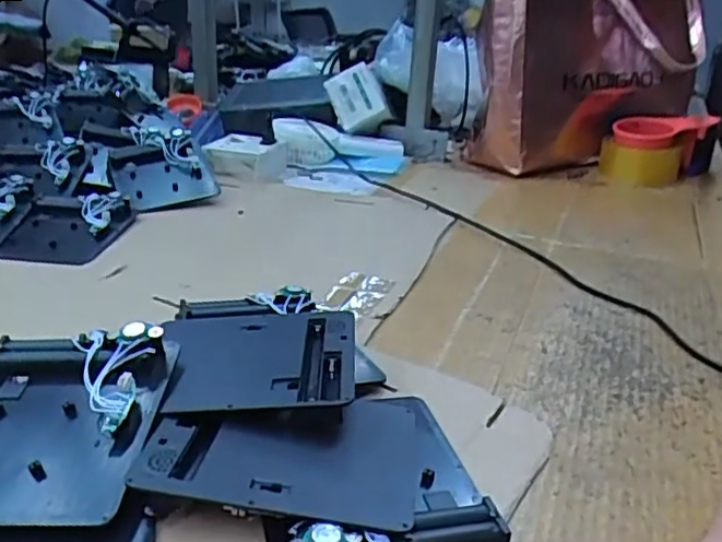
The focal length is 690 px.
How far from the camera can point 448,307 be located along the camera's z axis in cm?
58.4

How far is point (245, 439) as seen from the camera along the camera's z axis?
0.356 m

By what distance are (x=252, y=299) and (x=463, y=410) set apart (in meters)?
0.179

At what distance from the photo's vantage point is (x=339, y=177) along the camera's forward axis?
3.173ft

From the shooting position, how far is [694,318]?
1.900ft

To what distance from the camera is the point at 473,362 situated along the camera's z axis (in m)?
0.491

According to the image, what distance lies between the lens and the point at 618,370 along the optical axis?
0.492m

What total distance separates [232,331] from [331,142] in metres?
0.588

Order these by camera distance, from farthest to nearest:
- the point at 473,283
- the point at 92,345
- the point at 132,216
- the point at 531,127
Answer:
the point at 531,127, the point at 132,216, the point at 473,283, the point at 92,345

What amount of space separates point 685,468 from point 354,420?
19.0 centimetres

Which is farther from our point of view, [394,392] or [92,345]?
[394,392]

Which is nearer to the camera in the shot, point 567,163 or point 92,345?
point 92,345

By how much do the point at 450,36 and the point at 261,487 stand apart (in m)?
1.081

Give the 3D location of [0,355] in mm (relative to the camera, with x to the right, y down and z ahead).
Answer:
(-214, 50, 397)

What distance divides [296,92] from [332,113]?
112 mm

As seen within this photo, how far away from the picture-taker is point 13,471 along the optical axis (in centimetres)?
33.2

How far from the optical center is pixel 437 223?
2.688 feet

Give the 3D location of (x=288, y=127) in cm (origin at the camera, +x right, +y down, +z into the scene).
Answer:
(-10.6, -21.1, 100.2)

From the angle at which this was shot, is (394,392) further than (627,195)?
No

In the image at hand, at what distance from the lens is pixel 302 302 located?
51.4cm

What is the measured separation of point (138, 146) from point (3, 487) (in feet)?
2.069

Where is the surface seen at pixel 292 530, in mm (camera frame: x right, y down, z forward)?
(-31, 116, 305)

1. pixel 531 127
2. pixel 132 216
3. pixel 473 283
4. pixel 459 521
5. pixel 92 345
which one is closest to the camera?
pixel 459 521
